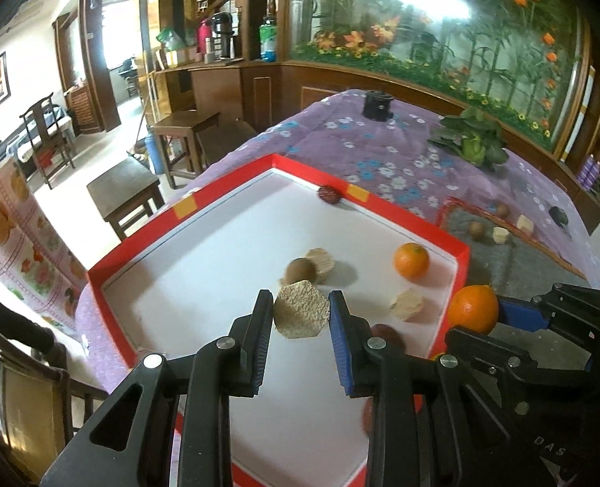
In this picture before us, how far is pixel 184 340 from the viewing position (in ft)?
0.521

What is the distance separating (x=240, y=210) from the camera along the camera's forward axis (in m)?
0.258

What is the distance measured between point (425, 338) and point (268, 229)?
0.178 meters

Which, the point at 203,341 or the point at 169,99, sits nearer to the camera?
the point at 203,341

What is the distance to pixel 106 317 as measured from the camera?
0.453 feet

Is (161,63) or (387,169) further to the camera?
(161,63)

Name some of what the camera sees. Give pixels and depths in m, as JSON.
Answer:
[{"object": "red tray", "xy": [125, 259], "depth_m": 0.191}]

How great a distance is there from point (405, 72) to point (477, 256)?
1.290 metres

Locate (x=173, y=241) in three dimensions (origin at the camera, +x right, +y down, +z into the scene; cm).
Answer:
(-12.8, -0.2, 22.2)

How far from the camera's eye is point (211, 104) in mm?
1379

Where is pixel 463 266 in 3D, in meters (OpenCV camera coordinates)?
(0.156, 0.023, 0.192)

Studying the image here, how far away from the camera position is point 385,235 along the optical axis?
0.805 feet

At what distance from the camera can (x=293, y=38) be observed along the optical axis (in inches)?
42.36

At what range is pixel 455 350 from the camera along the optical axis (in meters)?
0.112

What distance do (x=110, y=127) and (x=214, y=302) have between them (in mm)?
3794

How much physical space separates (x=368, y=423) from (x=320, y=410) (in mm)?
33

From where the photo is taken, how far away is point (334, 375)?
0.491 feet
